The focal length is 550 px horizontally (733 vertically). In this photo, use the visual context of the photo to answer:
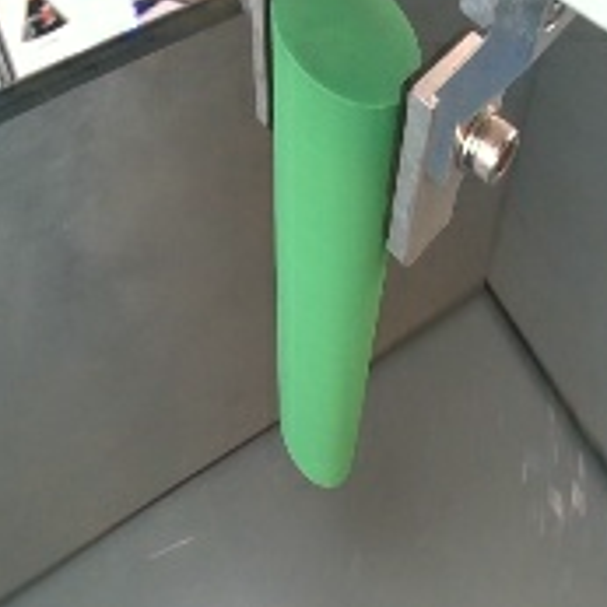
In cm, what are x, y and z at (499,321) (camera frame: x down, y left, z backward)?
(1.0, -15.6, -43.4)

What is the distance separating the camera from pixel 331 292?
161 millimetres

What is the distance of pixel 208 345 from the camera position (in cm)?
37.9

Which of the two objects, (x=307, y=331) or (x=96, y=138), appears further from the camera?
(x=96, y=138)

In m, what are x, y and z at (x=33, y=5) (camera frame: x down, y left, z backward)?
(-0.182, 0.219, -0.438)

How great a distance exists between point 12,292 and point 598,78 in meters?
0.42

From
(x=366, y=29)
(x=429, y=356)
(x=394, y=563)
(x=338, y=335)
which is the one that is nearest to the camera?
(x=366, y=29)

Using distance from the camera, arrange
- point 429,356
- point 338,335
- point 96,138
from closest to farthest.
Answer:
1. point 338,335
2. point 96,138
3. point 429,356

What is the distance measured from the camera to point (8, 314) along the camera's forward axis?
1.110ft

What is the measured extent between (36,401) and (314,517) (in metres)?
0.19

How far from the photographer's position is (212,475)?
395 mm

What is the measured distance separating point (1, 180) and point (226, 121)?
0.14 metres

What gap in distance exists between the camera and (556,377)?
1.302ft

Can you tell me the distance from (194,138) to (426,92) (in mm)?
274

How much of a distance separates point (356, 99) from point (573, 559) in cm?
33.1

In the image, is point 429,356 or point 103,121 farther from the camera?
point 429,356

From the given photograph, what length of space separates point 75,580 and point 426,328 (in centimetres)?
28.5

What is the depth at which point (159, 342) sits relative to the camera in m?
0.37

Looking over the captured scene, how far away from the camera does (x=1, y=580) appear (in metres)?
0.36

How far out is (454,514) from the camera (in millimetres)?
374

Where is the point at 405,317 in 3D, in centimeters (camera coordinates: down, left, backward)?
(0.8, -7.8, -42.2)

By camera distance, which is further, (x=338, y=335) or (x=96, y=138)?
(x=96, y=138)

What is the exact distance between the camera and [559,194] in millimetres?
405
